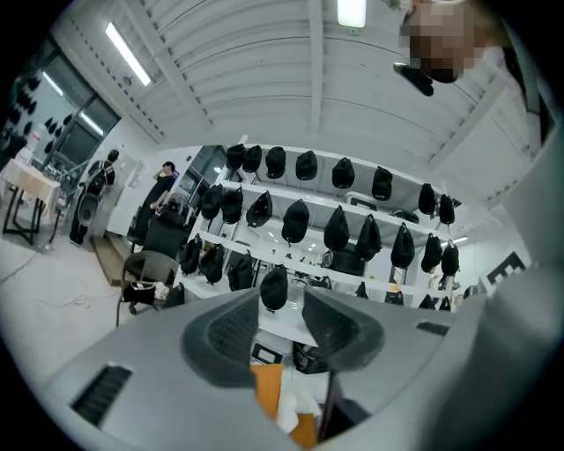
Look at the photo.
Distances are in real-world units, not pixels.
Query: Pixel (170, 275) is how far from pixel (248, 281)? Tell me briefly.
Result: Somewhere around 0.97 meters.
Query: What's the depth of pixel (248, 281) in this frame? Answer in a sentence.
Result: The camera is 0.69 meters from pixel (248, 281).
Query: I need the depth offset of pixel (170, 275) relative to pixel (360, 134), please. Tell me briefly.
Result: About -0.49 meters.
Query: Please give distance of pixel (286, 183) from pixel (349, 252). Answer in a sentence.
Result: The distance is about 1.04 meters.
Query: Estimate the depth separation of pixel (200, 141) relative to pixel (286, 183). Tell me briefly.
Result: Looks like 0.79 meters.
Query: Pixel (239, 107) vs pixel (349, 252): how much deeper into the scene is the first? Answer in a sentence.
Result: It's 0.68 meters farther away.
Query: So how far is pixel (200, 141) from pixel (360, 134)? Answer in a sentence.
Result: The distance is about 3.04 meters.
